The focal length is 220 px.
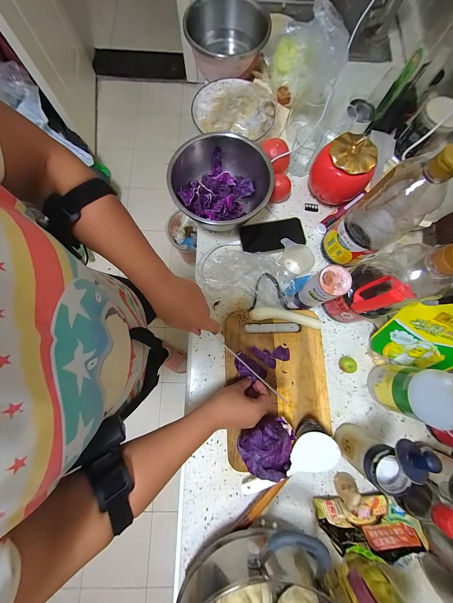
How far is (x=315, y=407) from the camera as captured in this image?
42.5 cm

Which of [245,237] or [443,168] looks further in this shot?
[245,237]

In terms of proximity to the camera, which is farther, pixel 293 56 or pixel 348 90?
pixel 348 90

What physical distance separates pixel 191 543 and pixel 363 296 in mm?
549

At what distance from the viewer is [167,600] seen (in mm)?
1103

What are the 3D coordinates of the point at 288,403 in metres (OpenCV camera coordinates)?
(0.123, 0.202, 0.425)

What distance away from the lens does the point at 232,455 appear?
0.403 m

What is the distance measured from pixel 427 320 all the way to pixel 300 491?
39.4 cm

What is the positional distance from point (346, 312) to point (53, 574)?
496mm

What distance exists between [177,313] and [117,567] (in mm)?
1626

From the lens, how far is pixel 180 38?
137.2cm

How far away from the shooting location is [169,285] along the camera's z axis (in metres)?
0.311

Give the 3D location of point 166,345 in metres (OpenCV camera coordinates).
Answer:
(-0.333, 0.244, 1.203)

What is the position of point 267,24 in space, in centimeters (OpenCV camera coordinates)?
(10.5, -70.7, 55.0)

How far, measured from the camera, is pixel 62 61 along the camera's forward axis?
127.1cm

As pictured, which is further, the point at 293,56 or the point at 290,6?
the point at 290,6

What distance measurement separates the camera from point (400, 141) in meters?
0.548

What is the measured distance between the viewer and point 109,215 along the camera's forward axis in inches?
10.94

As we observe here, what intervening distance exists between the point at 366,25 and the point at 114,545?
7.702 feet

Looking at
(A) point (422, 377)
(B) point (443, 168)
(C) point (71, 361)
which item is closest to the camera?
(C) point (71, 361)

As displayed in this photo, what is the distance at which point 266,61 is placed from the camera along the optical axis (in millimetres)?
555

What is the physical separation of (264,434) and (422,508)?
262 millimetres

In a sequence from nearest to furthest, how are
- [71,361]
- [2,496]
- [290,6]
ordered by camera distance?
[2,496] < [71,361] < [290,6]
